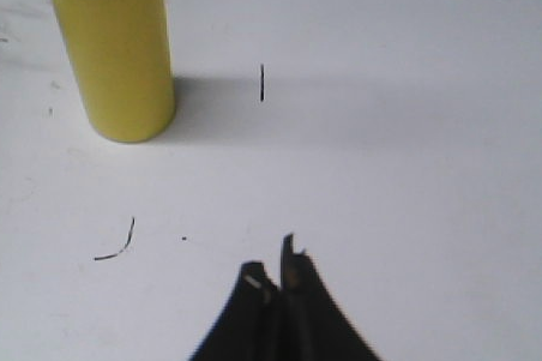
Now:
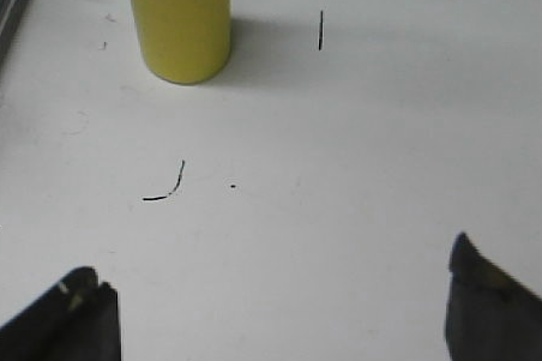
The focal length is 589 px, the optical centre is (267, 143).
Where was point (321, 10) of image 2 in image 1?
[262, 64]
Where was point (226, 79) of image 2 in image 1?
[172, 135]
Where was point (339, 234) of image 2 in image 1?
hidden
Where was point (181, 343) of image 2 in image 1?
out of view
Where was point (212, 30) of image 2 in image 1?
[154, 91]
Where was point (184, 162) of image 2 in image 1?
[134, 219]
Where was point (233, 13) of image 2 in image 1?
[174, 74]
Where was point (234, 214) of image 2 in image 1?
[185, 267]
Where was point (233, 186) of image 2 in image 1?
[184, 238]
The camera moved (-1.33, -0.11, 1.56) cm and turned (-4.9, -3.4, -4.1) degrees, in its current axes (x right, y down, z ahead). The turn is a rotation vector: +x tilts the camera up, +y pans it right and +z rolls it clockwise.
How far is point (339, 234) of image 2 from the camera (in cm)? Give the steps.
Match in image 1: hidden, so can't triangulate
Depth ≈ 36.3 cm
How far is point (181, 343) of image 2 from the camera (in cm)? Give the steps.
Match in image 1: out of view, so can't triangulate
Depth ≈ 32.5 cm
